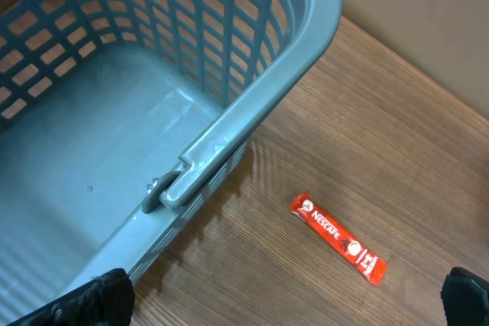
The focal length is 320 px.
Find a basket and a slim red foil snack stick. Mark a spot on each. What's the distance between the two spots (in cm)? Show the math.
Basket: at (132, 86), depth ≈ 41.6 cm
Slim red foil snack stick: at (371, 266), depth ≈ 42.0 cm
Difference across the image ≈ 39.9 cm
Depth difference = 42.0 − 41.6 = 0.4 cm
Distance = √(difference across the image² + depth difference²) = √(39.9² + 0.4²) = 39.9 cm
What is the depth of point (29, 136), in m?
0.38
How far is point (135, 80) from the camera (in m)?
0.42
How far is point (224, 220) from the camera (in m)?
0.41
